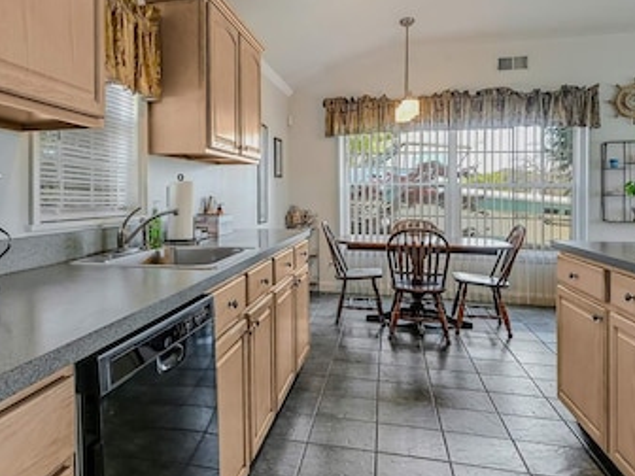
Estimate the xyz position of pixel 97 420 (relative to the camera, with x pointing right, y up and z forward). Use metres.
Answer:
(-0.40, -0.33, 0.92)

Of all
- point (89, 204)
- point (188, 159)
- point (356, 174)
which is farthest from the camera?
point (356, 174)

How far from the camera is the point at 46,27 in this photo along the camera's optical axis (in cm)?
131

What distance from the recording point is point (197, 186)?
3.45 meters

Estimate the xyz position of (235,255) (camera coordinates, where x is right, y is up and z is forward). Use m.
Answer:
(-0.34, -0.07, 2.16)

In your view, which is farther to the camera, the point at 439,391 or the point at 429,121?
the point at 429,121

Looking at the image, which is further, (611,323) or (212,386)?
(611,323)

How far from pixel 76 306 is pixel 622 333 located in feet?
6.23

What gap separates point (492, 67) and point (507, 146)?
0.85 m

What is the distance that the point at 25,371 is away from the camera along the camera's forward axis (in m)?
0.73

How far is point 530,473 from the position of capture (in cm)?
237

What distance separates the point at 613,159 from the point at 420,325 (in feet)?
9.56

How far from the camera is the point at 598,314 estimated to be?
92.2 inches

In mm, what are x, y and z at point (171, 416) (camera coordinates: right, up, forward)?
(-351, -424, 1236)

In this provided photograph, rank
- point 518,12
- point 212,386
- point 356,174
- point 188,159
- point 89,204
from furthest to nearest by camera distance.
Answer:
point 356,174 > point 518,12 > point 188,159 > point 89,204 > point 212,386

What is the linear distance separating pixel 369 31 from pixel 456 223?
7.49ft

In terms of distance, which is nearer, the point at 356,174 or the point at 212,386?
the point at 212,386

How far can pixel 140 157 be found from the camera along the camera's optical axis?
259 cm

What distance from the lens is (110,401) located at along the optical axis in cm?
96

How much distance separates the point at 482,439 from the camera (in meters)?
2.66

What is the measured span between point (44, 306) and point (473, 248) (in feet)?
13.2

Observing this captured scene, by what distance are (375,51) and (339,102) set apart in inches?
25.8

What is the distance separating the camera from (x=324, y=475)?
7.33ft
